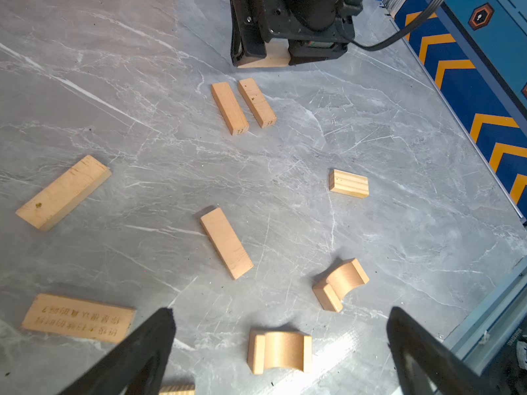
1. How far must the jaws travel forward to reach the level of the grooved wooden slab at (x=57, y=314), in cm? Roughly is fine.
6 cm forward.
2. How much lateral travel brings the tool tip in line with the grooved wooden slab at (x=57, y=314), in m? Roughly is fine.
Maybe 0.19 m to the left.
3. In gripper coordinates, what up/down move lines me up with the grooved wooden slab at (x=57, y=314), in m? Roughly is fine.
Go 0.08 m down.
